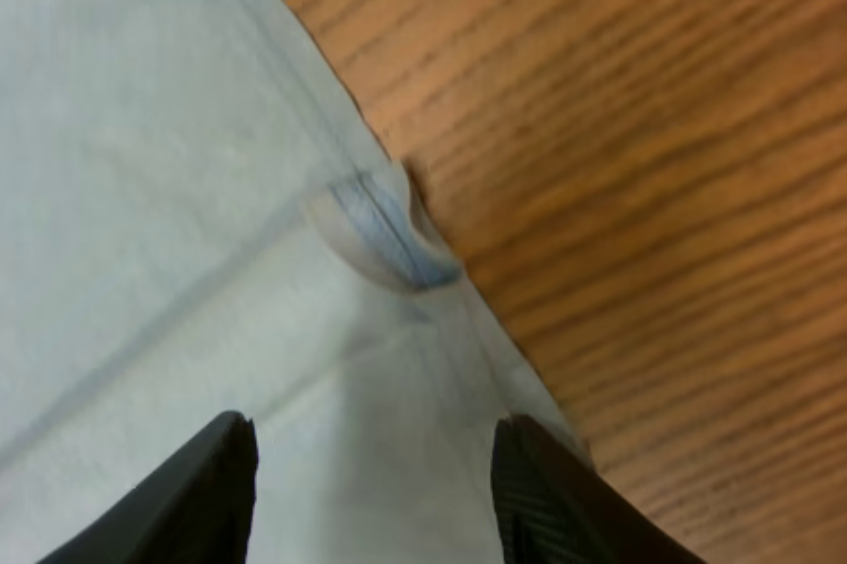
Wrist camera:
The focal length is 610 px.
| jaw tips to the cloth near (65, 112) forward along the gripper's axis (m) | 0.102 |
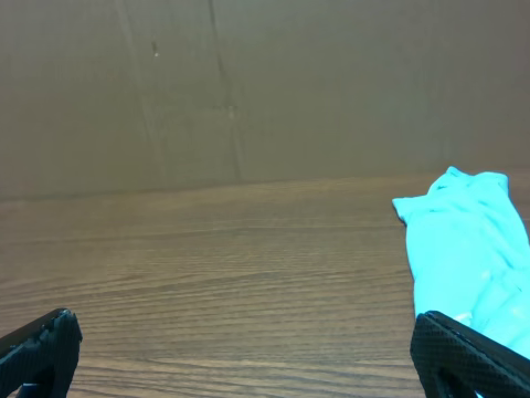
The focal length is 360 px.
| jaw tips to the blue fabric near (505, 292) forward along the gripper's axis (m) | 0.177 |
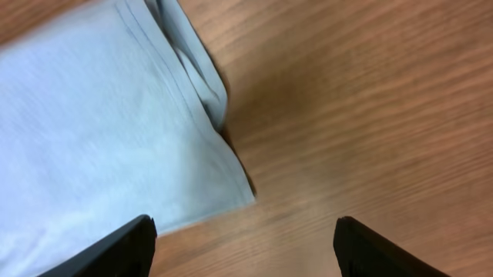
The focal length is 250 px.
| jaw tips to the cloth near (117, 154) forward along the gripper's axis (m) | 0.100 |
